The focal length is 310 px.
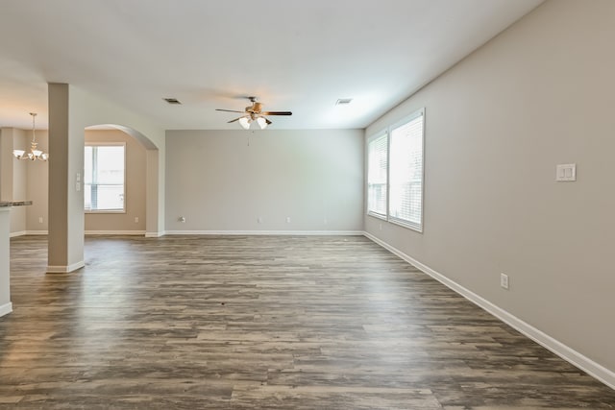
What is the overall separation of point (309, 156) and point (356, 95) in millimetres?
3221

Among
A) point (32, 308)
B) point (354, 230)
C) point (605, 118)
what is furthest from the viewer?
point (354, 230)

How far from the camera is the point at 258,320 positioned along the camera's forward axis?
281 centimetres

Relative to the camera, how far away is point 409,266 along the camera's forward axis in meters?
4.83

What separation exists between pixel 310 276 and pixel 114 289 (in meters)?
2.39

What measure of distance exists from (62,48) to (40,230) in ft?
22.4

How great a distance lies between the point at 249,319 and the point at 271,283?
42.7 inches

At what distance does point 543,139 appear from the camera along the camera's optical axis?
2402mm

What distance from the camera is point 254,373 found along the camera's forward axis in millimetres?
1978

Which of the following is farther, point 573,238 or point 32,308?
point 32,308

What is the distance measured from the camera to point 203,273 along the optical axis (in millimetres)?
4406

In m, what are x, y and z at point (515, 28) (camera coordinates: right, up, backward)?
(1.82, 1.55, -2.72)

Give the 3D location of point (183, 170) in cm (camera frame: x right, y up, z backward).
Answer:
(-325, 90, -813)

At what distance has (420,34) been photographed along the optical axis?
9.84 feet

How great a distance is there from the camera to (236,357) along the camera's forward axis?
7.13 ft

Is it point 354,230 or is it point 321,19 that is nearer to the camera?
point 321,19

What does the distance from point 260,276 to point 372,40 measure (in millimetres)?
3140

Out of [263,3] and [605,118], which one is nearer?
[605,118]

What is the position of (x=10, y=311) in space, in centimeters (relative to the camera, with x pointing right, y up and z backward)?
(-282, -101, -295)

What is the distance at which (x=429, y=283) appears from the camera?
3936 mm

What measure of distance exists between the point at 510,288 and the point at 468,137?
5.33 ft

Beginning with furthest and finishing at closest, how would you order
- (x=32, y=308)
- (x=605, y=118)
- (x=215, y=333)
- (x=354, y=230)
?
1. (x=354, y=230)
2. (x=32, y=308)
3. (x=215, y=333)
4. (x=605, y=118)

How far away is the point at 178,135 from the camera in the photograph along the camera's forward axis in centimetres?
812
